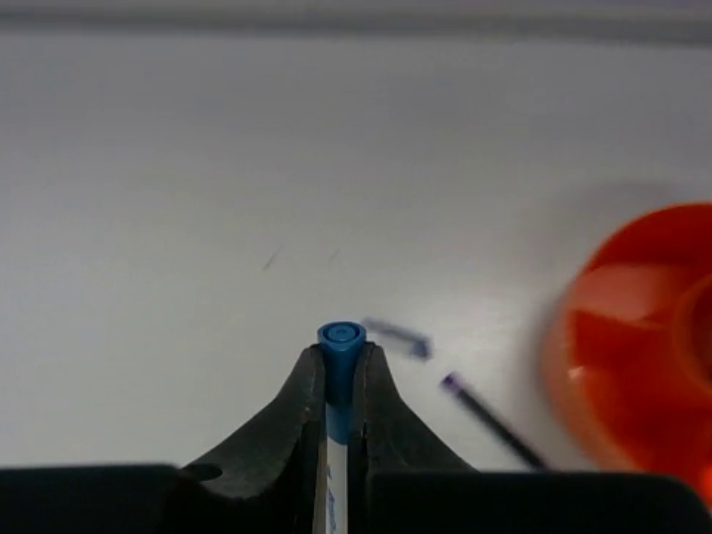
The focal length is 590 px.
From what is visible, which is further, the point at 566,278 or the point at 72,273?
the point at 72,273

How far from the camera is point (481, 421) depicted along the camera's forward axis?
0.35m

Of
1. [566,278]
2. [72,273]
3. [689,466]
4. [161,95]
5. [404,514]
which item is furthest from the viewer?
[161,95]

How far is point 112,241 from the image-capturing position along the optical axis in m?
0.41

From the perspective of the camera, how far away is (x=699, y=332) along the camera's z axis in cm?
26.9

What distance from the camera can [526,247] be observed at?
1.228 feet

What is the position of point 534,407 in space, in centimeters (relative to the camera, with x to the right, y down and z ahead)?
(10.7, 8.5, 34.5)

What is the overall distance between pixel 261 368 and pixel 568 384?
0.605 ft

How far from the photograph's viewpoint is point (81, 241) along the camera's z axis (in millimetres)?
411

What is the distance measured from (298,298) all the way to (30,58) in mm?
298

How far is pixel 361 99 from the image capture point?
0.42 metres

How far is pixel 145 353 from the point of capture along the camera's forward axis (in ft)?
1.25

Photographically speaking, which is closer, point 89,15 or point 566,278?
point 566,278

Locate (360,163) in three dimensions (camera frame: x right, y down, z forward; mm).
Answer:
(3, -71, 404)

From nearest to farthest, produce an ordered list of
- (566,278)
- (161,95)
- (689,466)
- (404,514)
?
(404,514) → (689,466) → (566,278) → (161,95)

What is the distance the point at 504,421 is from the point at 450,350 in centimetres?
5.3

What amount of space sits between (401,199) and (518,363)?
0.429 ft

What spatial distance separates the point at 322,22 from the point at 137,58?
144mm

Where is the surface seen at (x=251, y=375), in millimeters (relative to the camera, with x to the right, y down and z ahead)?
(-66, 69, 369)

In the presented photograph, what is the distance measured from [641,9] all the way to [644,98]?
0.07 m

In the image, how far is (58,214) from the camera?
41.9cm

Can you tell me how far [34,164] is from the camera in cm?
43.3

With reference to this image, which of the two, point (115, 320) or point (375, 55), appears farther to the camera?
point (375, 55)
